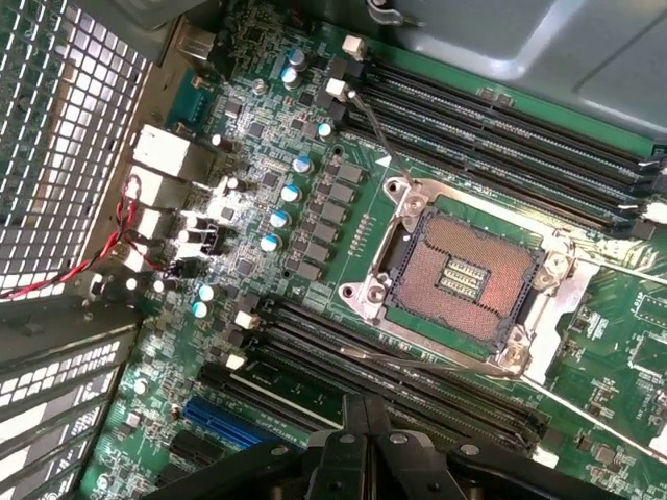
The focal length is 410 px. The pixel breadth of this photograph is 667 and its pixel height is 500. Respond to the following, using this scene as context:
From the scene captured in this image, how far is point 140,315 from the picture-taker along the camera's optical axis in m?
0.222

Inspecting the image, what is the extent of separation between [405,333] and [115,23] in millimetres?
180

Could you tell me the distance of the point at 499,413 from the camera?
19.6cm

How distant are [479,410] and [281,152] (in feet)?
0.528

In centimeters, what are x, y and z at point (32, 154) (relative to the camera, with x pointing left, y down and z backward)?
(10.6, -3.6, -14.4)

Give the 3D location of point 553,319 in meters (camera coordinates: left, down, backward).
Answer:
(-0.099, 0.029, -0.182)

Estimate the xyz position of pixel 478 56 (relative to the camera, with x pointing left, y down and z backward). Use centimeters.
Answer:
(-6.7, -9.1, -18.8)

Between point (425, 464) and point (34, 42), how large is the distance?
16.7cm

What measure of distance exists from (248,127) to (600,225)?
0.577 feet

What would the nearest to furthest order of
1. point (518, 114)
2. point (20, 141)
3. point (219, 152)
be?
point (20, 141) → point (518, 114) → point (219, 152)

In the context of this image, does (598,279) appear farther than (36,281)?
Yes

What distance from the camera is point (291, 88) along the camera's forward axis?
20.8 centimetres

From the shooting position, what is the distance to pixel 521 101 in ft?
0.632

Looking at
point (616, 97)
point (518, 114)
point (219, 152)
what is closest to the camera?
point (616, 97)

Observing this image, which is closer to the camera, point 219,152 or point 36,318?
point 36,318

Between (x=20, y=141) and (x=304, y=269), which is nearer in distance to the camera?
(x=20, y=141)

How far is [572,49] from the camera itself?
0.494ft

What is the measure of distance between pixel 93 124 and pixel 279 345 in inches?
5.06

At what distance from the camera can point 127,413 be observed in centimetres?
22.6

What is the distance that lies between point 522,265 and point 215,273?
6.04 inches

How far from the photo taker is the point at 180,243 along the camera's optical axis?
0.219 metres

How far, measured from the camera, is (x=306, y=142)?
20.8 centimetres

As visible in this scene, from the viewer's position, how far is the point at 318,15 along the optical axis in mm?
202
